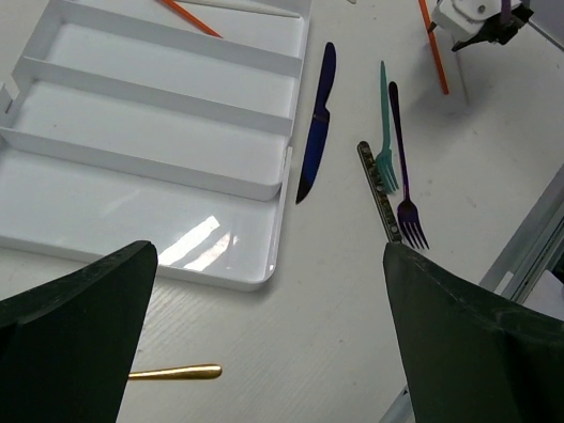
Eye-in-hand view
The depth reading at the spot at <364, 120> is 47.7 centimeters.
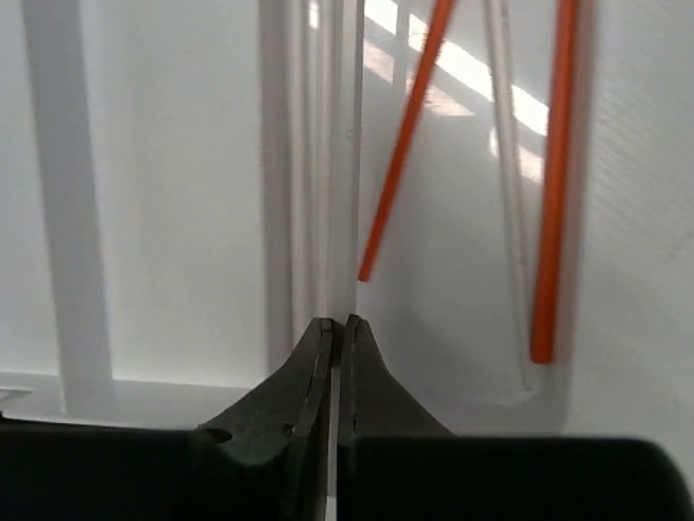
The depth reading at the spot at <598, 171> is 19.6 centimeters.
